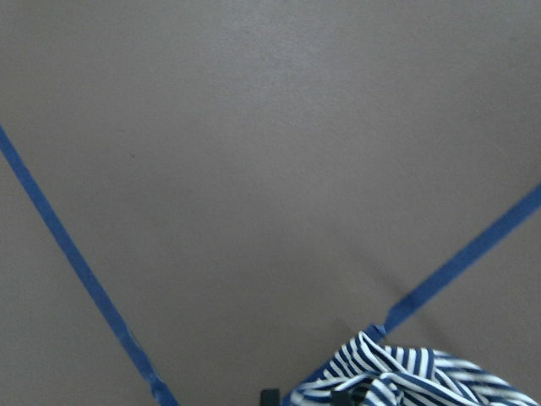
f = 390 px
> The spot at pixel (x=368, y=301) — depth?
23 centimeters
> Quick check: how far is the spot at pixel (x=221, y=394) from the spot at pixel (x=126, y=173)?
16 centimeters
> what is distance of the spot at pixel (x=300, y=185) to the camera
25 centimeters
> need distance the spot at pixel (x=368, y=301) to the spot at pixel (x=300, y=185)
8 centimeters
